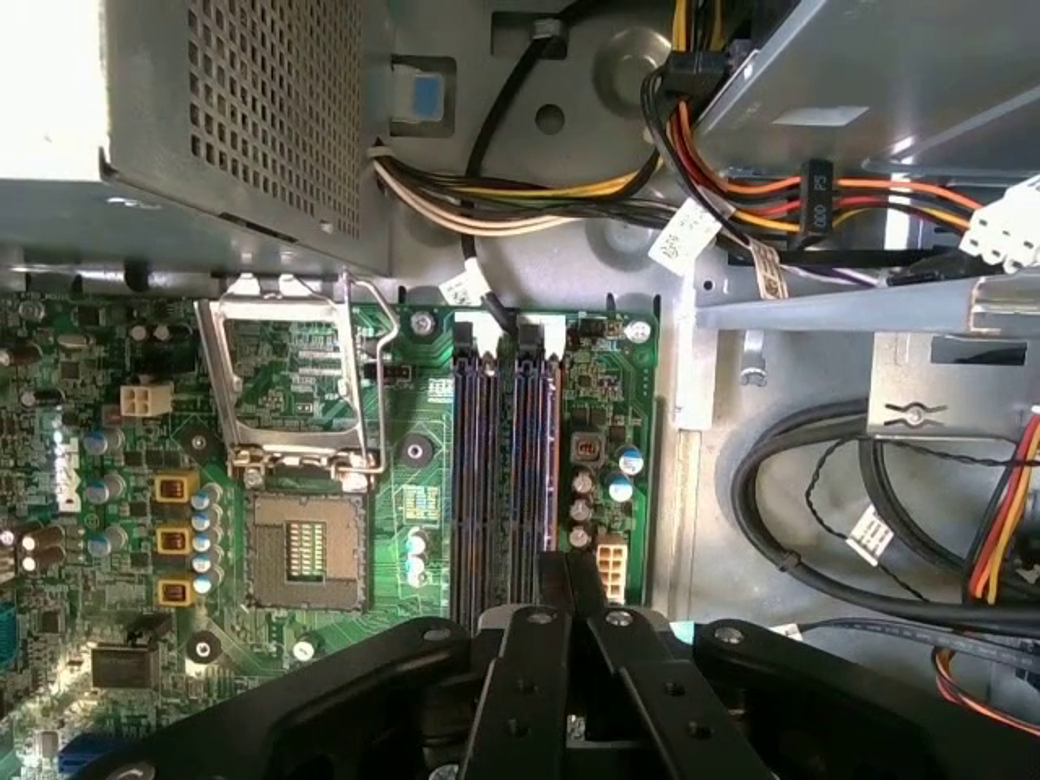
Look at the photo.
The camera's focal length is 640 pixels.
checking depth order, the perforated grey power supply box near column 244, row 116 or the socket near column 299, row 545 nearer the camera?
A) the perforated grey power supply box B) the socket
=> A) the perforated grey power supply box
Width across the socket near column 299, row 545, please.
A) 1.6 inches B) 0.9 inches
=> A) 1.6 inches
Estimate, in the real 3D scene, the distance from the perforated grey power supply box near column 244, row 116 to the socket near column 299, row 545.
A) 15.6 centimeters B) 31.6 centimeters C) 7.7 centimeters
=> A) 15.6 centimeters
